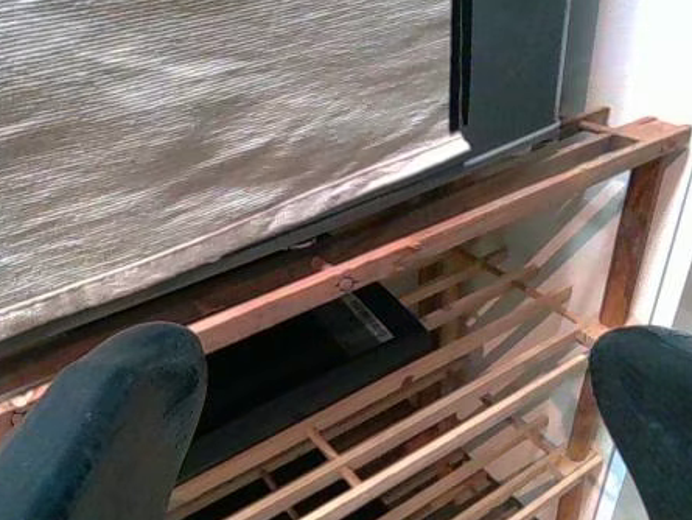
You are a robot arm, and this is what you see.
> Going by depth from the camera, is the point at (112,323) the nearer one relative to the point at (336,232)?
yep
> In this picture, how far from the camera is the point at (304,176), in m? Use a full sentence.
From where the picture was taken, the point at (304,176) is about 0.301 m away.
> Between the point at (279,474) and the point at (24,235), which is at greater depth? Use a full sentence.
As for the point at (279,474) and the point at (24,235), the farther away is the point at (279,474).
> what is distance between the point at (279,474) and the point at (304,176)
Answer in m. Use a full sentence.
Between the point at (279,474) and the point at (304,176), the distance is 0.240 m.
